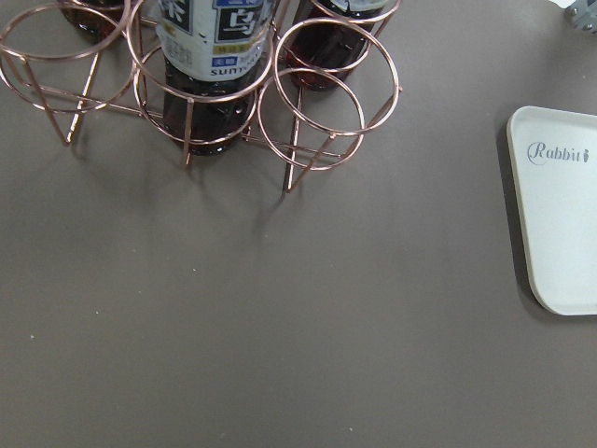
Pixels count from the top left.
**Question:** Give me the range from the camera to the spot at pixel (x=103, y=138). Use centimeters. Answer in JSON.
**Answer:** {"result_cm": 34.4}

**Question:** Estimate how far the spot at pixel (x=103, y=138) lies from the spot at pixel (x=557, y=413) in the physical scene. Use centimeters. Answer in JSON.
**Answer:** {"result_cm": 46.5}

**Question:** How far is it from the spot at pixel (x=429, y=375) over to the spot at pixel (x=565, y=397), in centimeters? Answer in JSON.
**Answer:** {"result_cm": 14.6}

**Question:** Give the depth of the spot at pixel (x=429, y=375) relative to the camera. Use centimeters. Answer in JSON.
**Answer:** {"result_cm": 37.2}

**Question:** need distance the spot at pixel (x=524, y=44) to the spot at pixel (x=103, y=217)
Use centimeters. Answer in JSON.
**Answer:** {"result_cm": 49.2}

